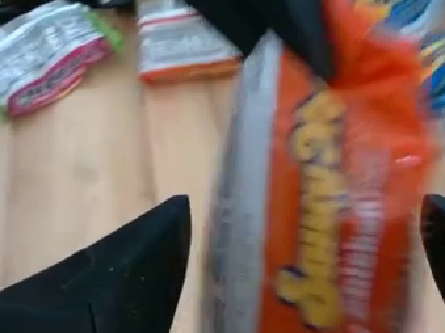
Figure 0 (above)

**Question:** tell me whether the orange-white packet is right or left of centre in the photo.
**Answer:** Right

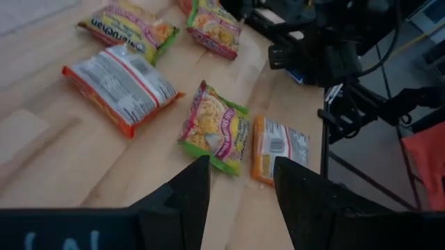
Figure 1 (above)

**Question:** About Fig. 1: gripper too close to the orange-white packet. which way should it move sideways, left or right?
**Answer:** Right

